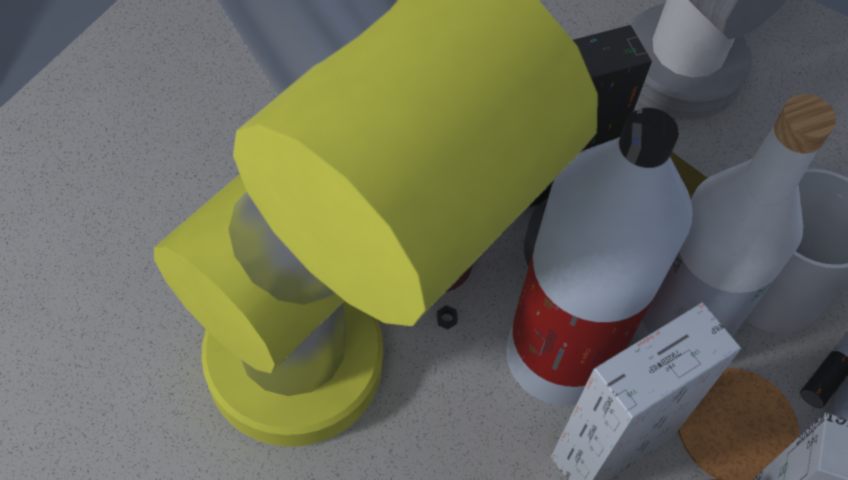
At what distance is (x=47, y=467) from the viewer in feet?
2.560

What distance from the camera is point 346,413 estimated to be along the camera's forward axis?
2.554 ft

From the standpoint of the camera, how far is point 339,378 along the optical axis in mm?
789

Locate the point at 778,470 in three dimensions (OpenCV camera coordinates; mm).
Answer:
(242, 158, 715)

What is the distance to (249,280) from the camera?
606 mm

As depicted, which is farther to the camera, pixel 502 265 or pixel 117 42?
pixel 117 42

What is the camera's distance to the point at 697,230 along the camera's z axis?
69.0cm

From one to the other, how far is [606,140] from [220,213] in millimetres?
363

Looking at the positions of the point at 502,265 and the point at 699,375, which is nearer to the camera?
the point at 699,375

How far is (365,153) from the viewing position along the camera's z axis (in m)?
0.380

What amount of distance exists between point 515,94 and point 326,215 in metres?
0.088

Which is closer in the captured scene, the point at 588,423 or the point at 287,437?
the point at 588,423

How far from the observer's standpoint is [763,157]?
630mm

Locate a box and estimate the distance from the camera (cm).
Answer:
(643,396), 64.2 cm

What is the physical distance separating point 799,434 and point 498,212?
1.664 ft

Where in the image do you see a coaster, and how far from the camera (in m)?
(739, 426), 0.818 m

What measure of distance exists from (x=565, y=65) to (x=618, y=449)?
1.178ft

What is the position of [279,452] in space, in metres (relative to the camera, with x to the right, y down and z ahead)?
(-0.110, 0.162, 0.795)

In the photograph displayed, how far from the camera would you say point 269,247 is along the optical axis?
547 mm
